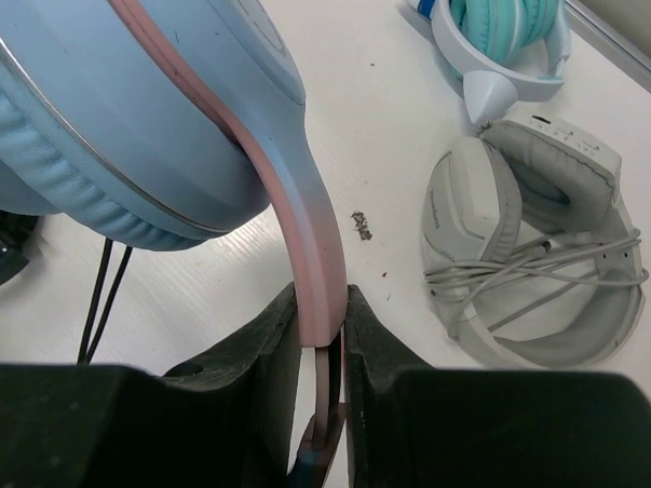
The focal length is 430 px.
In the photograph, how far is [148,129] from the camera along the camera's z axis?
0.09m

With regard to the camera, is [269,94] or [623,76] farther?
[623,76]

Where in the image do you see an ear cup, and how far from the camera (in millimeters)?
(146, 103), 87 millimeters

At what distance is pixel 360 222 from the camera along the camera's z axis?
0.39 meters

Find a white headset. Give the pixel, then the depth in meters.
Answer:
(544,243), 0.356 meters

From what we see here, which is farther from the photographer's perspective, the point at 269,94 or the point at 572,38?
the point at 572,38

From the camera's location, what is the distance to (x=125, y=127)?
0.09 metres

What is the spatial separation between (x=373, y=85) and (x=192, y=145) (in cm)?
35.7

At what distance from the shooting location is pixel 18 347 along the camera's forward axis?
368mm

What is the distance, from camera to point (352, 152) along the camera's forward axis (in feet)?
1.32

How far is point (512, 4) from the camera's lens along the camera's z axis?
0.35 m

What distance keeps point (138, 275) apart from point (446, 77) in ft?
1.15

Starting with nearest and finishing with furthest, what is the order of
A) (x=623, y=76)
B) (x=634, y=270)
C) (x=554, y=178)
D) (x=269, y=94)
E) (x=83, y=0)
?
1. (x=83, y=0)
2. (x=269, y=94)
3. (x=554, y=178)
4. (x=634, y=270)
5. (x=623, y=76)

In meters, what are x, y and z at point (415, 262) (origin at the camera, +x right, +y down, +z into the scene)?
(0.081, 0.017, 0.382)

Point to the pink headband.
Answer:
(308, 221)

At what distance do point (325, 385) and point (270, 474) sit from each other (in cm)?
3.5

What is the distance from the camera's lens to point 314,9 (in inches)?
17.06

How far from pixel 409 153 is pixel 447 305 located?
155 millimetres

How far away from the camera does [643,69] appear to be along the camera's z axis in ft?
1.41

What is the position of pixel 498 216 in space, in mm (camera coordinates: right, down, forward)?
(122, -19, 295)
